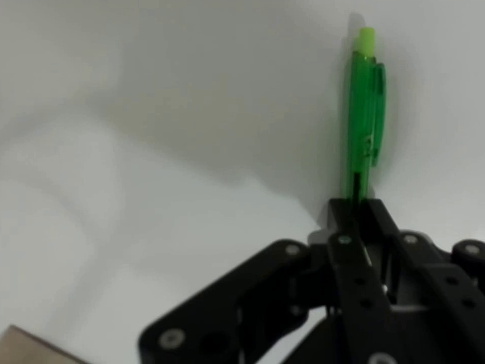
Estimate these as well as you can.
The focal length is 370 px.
* **camera range to the slim green pen:** 0.151 m
* **the slim green pen span across:** 0.015 m
* **the slim green pen actual length:** 0.071 m
